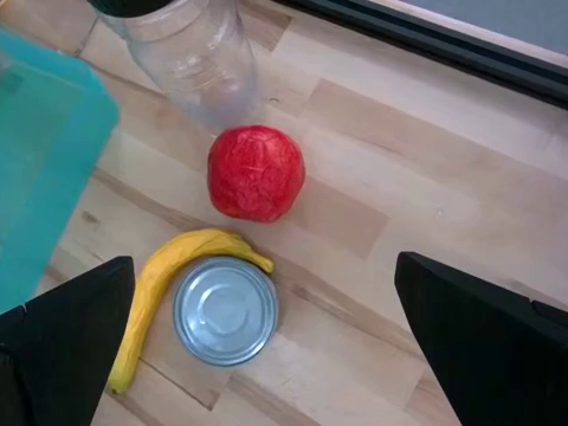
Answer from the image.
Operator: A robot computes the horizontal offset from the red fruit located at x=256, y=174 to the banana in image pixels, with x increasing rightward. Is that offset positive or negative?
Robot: negative
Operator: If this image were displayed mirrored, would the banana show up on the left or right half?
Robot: right
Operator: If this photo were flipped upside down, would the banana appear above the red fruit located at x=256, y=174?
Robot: yes
